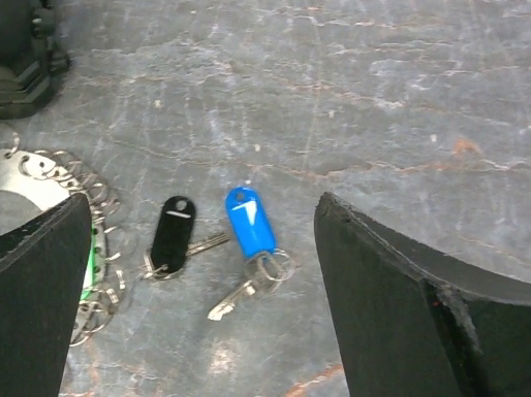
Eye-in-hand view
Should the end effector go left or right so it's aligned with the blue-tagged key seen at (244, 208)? Right.
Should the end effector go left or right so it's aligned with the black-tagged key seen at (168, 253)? Left.
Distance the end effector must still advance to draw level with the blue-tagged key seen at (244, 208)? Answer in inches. 2.7 in.
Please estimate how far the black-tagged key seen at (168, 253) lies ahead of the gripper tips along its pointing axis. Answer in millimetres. 43 mm.
